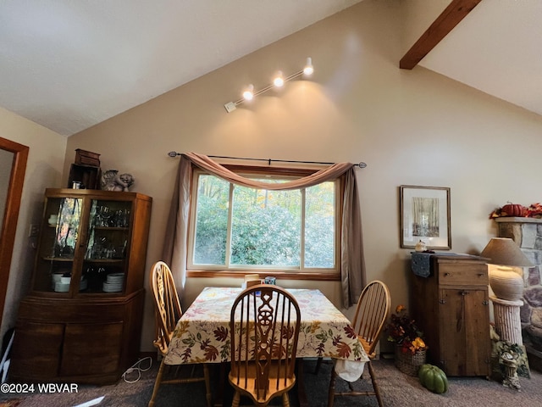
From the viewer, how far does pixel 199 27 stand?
2.12 meters

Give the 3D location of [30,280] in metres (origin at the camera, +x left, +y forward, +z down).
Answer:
(2.09, 2.00, 0.67)

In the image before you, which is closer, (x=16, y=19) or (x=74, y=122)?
(x=16, y=19)

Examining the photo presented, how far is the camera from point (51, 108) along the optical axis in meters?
2.11

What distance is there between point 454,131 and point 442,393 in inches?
107

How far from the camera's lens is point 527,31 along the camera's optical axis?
2109 mm

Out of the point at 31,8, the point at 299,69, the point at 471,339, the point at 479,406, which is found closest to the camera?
the point at 31,8

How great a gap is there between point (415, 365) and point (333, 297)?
0.90m

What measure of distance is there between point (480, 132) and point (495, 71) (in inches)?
25.5

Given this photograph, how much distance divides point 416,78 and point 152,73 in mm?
3016

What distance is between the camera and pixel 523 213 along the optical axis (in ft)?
8.25

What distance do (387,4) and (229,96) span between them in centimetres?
227

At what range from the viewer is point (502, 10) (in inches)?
79.9

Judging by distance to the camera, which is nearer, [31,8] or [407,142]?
[31,8]

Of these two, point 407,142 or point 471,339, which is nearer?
point 471,339

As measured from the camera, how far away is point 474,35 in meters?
2.29

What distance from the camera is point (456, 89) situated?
2816mm

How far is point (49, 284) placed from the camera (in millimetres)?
2014

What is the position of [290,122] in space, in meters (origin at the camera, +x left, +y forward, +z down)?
(-0.22, 2.66, -0.94)

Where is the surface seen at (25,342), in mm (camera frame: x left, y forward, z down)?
(1968, 1840, 1118)

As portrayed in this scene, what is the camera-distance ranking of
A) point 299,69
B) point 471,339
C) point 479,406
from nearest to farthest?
point 479,406 < point 471,339 < point 299,69

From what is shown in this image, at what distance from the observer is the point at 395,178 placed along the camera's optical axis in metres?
2.65

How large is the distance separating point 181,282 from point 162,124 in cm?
171
